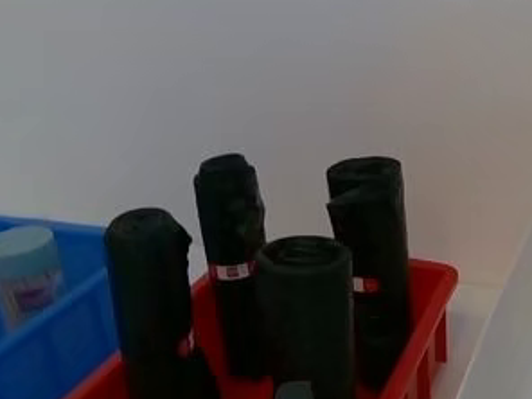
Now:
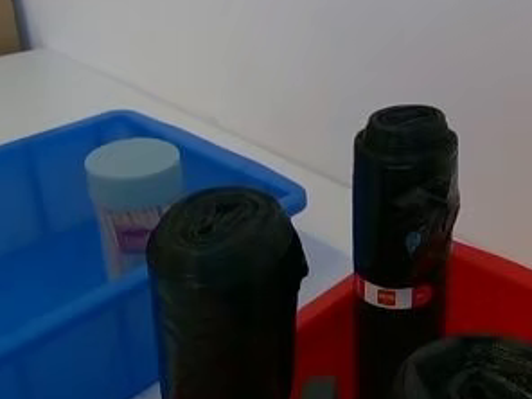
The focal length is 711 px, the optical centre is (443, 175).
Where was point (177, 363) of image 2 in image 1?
[129, 306]
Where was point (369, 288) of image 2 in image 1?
[220, 270]
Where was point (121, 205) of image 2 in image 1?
[17, 274]
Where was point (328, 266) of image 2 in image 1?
hidden
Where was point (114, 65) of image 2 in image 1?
out of view
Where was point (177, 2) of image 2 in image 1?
out of view
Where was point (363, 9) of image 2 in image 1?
[165, 105]
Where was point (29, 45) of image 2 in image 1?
out of view
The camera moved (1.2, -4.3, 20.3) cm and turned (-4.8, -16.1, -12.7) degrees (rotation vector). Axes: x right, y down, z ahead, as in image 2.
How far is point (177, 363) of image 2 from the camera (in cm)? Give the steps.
In image 1: (129, 306)
Lens distortion: small
With the camera's turn undone = (129, 306) rotated by (4.8, 16.1, 12.7) degrees = (334, 193)
Parallax in y = 193 − 363 = -170 px
Pixels from centre = 193 − 175 = 18 px
Depth = (focal length × move down − pixels from centre × move ahead) / parallax = (711 × (-4.3) − 18 × 20.3) / (-170) = (-3057.3 − 365.4) / (-170) = -3422.7 / (-170) = 20.1 cm
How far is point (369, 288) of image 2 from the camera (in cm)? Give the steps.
In image 1: (220, 270)
Lens distortion: small
With the camera's turn undone = (220, 270) rotated by (4.8, 16.1, 12.7) degrees = (418, 180)
Parallax in y = 180 − 288 = -108 px
Pixels from centre = 180 − 175 = 5 px
Depth = (focal length × move down − pixels from centre × move ahead) / parallax = (711 × (-4.3) − 5 × 20.3) / (-108) = (-3057.3 − 101.5) / (-108) = -3158.8 / (-108) = 29.2 cm
